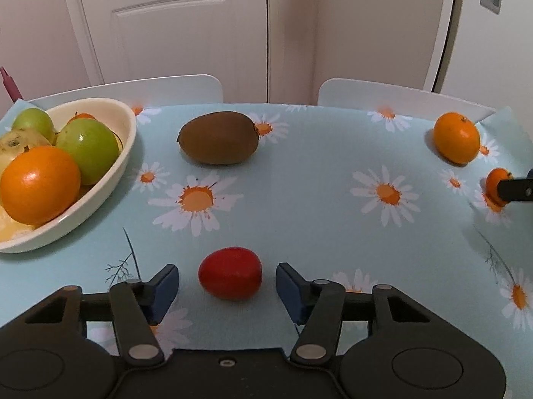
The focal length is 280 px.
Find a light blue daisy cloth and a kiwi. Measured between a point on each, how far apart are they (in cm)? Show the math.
Light blue daisy cloth: pixel (346, 195), depth ≈ 20.7 cm
Kiwi: pixel (223, 137), depth ≈ 21.7 cm
Gap across the image ≈ 10.5 cm
Depth gap = 21.7 - 20.7 = 1.0 cm
Distance = √(gap across the image² + depth gap²) = √(10.5² + 1.0²) = 10.5 cm
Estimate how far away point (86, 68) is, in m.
1.097
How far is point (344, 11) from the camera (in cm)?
59.0
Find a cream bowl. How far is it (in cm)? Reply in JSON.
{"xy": [113, 113], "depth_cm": 26.1}
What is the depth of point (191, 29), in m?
0.977
